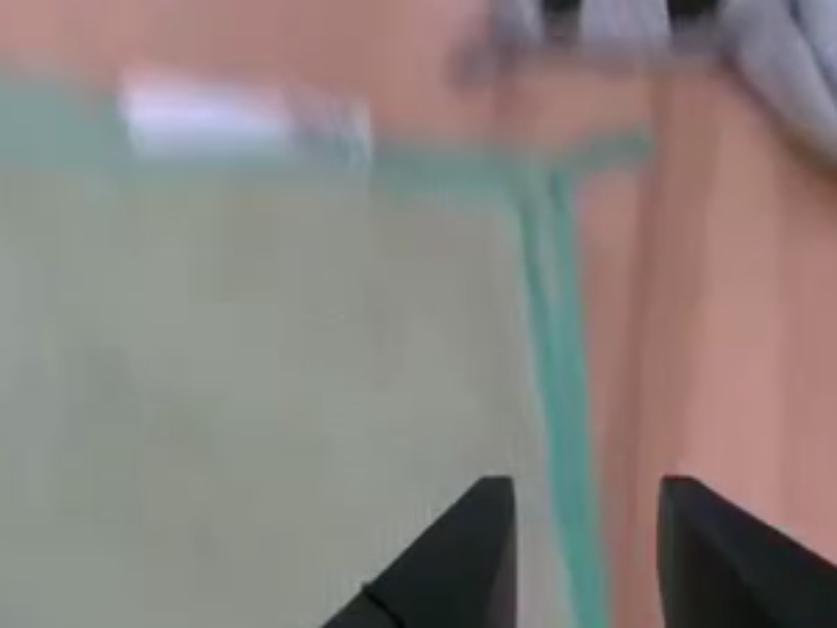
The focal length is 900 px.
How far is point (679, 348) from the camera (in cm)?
23.7
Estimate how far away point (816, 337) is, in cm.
25.3
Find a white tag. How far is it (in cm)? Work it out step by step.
Location: (196, 118)
Opposite edges: (123, 114), (368, 118)
Apparent size = sqrt((368 - 123)**2 + (118 - 114)**2) = 245 px
Actual size ~ 6.2 cm
Depth = focal length * actual size / apparent size = 900 * 6.2 / 245 = 22.8 cm
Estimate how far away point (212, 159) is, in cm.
22.6
